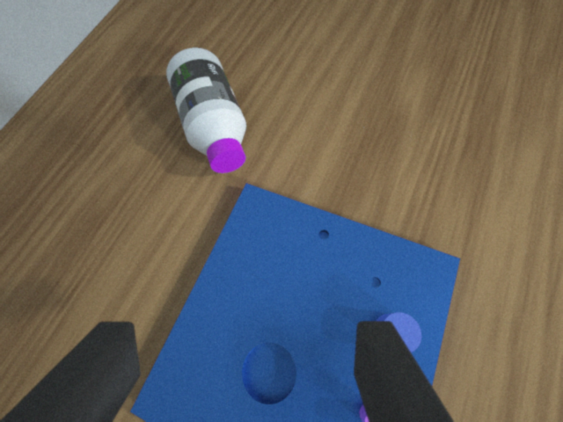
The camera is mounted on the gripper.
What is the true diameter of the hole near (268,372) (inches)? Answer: 1.4 inches
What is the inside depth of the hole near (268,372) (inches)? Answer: 0.4 inches
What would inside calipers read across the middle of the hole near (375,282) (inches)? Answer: 0.3 inches
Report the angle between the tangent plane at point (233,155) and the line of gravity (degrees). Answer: 1°
